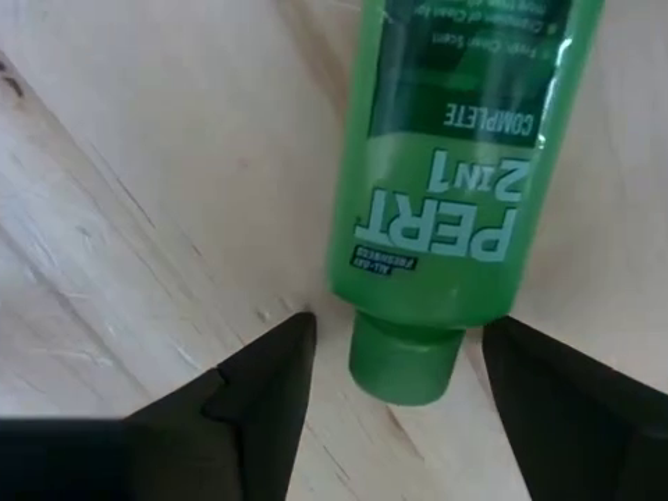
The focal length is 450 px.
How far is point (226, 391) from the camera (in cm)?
6.6
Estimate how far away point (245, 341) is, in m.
0.10
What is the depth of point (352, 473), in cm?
11.6
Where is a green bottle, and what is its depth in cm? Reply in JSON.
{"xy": [471, 63], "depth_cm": 6.3}
